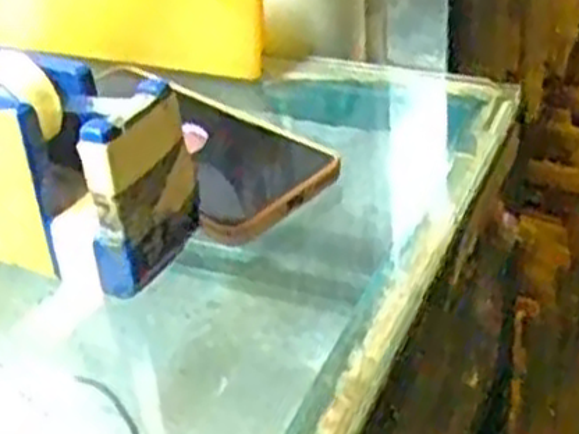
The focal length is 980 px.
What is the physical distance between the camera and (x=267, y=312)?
0.649 metres

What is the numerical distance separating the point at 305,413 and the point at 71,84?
0.536ft

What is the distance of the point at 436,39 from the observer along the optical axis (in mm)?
560

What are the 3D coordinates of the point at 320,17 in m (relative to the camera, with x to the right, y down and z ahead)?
(0.019, -0.119, 0.579)

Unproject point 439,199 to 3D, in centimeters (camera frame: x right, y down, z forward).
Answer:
(9.1, -1.1, 59.1)

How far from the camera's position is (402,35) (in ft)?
1.912

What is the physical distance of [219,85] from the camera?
0.575 meters

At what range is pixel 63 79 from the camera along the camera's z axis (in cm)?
40.1

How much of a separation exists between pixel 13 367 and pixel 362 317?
227mm

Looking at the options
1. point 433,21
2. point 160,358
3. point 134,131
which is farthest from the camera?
point 160,358

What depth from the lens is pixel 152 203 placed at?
0.385 m

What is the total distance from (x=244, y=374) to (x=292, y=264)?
102 mm

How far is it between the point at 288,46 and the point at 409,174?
4.18 inches

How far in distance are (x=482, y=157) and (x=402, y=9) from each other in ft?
0.428

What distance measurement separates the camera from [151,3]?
57.2 centimetres

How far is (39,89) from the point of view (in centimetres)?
39.8

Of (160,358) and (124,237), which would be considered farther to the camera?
(160,358)

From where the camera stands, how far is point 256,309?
65.1cm

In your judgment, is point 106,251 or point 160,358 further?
point 160,358

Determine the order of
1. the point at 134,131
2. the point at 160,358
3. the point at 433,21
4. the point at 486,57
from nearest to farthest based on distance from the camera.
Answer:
1. the point at 134,131
2. the point at 433,21
3. the point at 160,358
4. the point at 486,57

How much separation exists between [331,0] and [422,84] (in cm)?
7.9

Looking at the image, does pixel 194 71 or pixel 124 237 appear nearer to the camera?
pixel 124 237

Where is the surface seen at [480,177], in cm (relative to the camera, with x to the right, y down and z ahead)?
(9.4, -1.9, 47.9)
